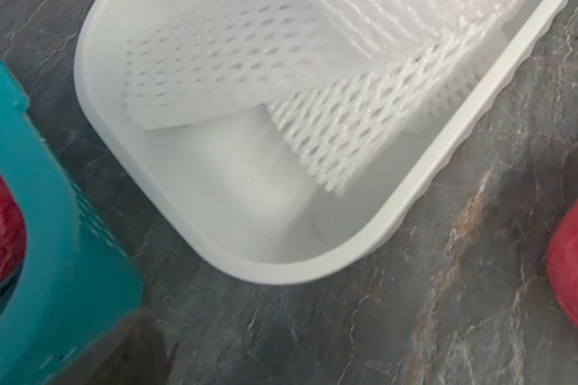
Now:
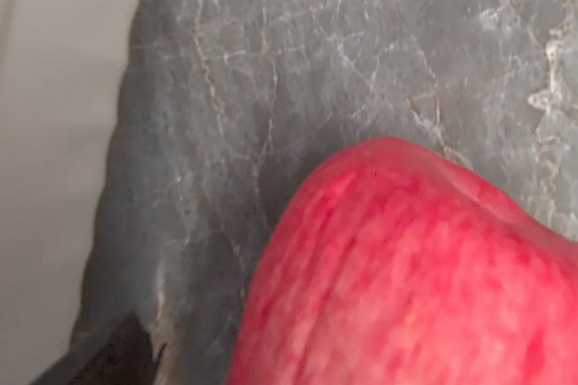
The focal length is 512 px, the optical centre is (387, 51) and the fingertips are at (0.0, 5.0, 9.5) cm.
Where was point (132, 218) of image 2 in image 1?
[484, 137]
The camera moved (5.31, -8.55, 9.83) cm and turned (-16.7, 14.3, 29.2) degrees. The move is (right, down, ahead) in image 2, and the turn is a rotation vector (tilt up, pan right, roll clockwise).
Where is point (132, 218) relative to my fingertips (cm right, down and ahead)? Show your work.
Same point in image 1: (484, 137)
Lens distortion: small
With the camera's turn undone = (484, 137) rotated by (16.7, -14.3, -29.2) degrees = (351, -33)
Disparity in y = -33 - 218 = -251 px
Pixels from centre = -33 - 51 = -84 px
Depth = (focal length × move down - pixels from centre × move ahead) / disparity = (512 × (-8.55) - (-84) × 9.83) / (-251) = (-4377.6 - (-825.72)) / (-251) = -3551.88 / (-251) = 14.2 cm
Right of the camera ≈ -7.0 cm
Down from the camera ≈ 4.3 cm
Offset = (right, down, depth) - fingertips = (-7.0, 4.3, 14.2) - (0.0, 5.0, 9.5) = (-7.0, -0.7, 4.7) cm
Would closing now pinch that exact spot? no
